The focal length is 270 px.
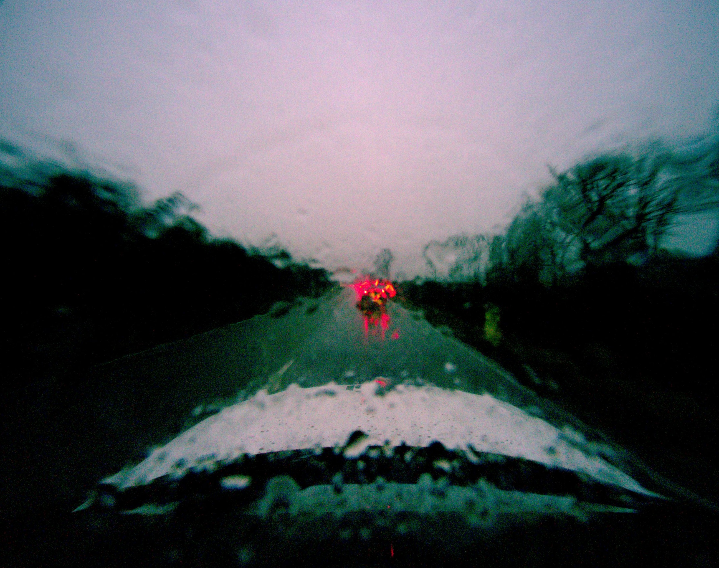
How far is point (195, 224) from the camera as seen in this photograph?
19045mm

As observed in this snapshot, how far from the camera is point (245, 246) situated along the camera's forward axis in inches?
968

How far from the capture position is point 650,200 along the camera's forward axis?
75.4 feet

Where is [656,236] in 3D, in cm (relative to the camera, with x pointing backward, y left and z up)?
(-2518, -2732, 419)

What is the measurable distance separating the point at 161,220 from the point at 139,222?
304 centimetres

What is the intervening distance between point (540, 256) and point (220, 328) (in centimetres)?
6210

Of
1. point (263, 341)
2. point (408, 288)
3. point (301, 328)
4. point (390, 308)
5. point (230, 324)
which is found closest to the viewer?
point (263, 341)

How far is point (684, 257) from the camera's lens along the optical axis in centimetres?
1801

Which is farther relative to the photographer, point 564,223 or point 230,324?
point 564,223

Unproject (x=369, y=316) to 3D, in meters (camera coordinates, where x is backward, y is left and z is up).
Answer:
(-16.83, -0.28, -2.08)

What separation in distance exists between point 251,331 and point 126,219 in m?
10.1

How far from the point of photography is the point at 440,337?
7.77 metres

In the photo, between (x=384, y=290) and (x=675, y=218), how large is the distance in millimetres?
28009

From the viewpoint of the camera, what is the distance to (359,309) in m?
16.9

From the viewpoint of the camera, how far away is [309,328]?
9.77m

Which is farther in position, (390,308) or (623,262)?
(623,262)

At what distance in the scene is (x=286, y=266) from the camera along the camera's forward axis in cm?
3627

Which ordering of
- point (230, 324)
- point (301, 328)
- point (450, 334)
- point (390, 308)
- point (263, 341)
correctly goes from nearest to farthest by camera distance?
point (263, 341) < point (450, 334) < point (301, 328) < point (230, 324) < point (390, 308)

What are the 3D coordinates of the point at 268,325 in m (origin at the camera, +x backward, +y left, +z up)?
(-10.60, 3.78, -1.66)

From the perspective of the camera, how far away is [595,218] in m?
25.8

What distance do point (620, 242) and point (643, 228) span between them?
1759 mm

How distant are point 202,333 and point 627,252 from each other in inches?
1345

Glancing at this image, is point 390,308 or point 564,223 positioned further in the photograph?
point 564,223
